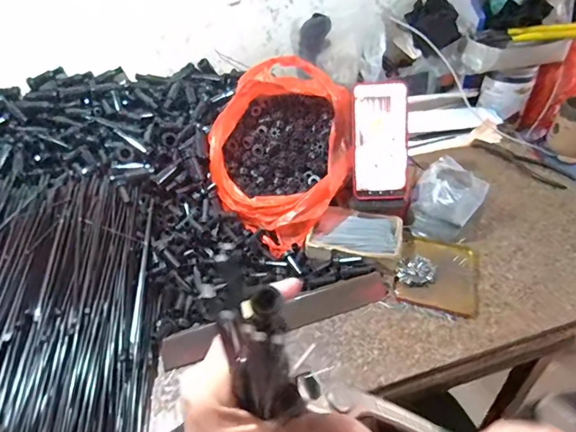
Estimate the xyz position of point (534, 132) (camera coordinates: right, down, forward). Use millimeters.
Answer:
(514, -174, 873)

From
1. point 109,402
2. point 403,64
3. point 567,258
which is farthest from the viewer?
point 403,64

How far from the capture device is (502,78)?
828mm

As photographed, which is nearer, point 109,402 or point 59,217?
point 109,402

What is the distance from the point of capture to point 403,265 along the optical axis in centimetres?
57.2

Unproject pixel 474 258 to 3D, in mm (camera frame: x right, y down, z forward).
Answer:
(261, 60, 589)

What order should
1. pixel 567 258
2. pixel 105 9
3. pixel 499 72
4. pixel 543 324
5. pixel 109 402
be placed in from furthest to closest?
1. pixel 499 72
2. pixel 105 9
3. pixel 567 258
4. pixel 543 324
5. pixel 109 402

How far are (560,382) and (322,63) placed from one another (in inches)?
46.22

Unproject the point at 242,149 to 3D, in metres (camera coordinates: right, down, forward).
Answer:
(-0.073, -0.106, 0.662)

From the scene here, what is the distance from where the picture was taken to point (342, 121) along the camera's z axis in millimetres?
604

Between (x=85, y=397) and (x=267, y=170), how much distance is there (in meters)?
0.38

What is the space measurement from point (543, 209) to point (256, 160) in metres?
0.45

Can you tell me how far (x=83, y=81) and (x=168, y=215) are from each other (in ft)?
1.26

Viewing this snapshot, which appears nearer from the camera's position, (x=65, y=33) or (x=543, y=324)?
(x=543, y=324)

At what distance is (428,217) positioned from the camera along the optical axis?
1.986ft

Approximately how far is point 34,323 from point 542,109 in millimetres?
960

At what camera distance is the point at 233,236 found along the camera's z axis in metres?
0.58

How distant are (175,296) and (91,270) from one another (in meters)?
0.11

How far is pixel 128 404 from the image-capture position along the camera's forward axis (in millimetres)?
442

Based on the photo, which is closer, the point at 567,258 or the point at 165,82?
the point at 567,258

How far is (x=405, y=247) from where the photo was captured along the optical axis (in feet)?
1.98

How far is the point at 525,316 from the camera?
516 mm

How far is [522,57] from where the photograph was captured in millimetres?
788
